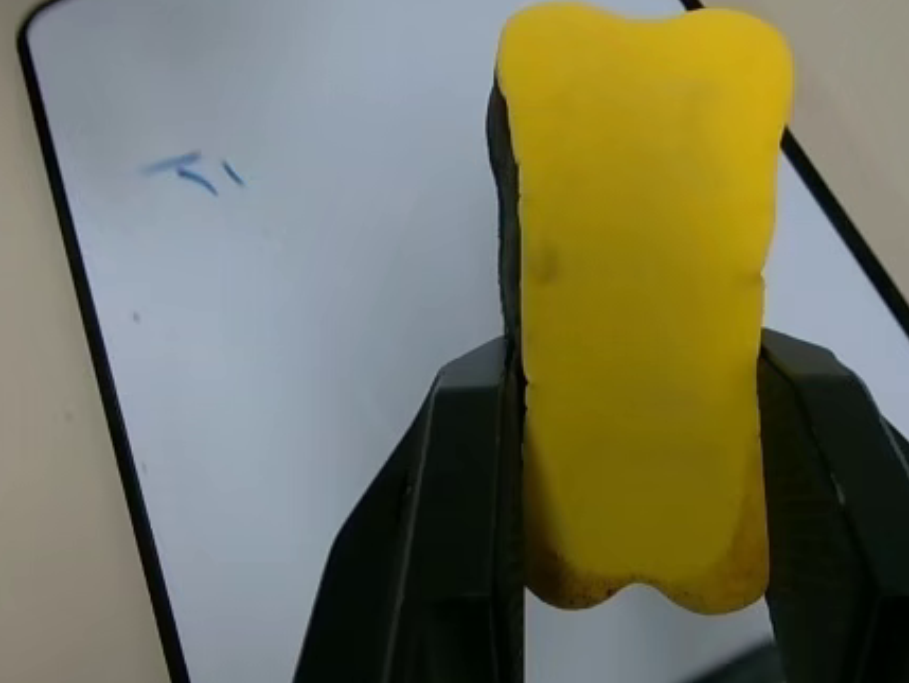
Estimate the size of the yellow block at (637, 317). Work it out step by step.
Actual size ≈ 6.0 cm
Edges: (629, 582), (646, 22)
Size in pixels = √((646 − 629)² + (582 − 22)²) = 560 px
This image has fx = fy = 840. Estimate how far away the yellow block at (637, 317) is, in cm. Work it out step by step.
Depth = focal length × actual size / size in pixels = 840 × 6.0 / 560 = 9.0 cm
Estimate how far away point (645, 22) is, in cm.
9.3
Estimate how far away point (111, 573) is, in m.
0.217
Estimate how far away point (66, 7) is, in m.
0.269
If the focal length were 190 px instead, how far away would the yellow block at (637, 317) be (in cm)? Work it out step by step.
Depth = focal length × actual size / size in pixels = 190 × 6.0 / 560 = 2.0 cm
